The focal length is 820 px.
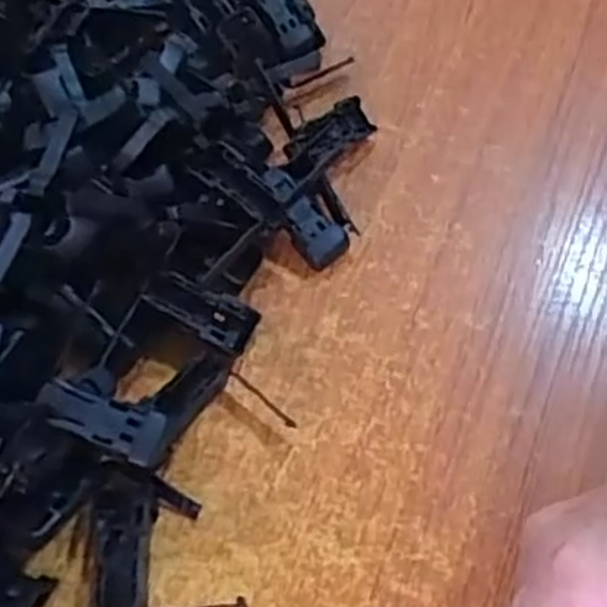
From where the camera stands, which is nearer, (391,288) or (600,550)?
(600,550)

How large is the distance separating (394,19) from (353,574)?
29.6 centimetres

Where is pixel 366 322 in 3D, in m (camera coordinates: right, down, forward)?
(0.029, 0.008, 0.364)

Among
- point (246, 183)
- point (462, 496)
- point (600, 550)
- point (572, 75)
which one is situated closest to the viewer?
point (600, 550)

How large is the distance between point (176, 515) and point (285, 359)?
7.3 cm

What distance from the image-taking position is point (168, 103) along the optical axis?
14.74 inches

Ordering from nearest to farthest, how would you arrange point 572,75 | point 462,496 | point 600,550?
point 600,550 → point 462,496 → point 572,75

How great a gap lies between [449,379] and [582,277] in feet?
0.27

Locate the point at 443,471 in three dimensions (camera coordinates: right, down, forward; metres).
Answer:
(0.056, 0.066, 0.328)

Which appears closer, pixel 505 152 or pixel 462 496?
pixel 462 496

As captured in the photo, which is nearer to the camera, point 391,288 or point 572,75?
point 391,288

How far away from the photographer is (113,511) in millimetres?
333

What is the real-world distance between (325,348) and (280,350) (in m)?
0.02

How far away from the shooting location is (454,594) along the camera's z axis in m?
0.31

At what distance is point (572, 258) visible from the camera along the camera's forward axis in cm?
36.7

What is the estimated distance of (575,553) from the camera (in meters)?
0.23

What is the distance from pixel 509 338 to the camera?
0.35 metres

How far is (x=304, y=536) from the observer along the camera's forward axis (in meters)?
0.33

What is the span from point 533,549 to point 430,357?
121mm

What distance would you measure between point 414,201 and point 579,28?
0.15 metres

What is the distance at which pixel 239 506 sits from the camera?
33.4cm

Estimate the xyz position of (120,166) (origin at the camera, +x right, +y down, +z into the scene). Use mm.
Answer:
(-74, -59, 357)

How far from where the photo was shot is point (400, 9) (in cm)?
45.7
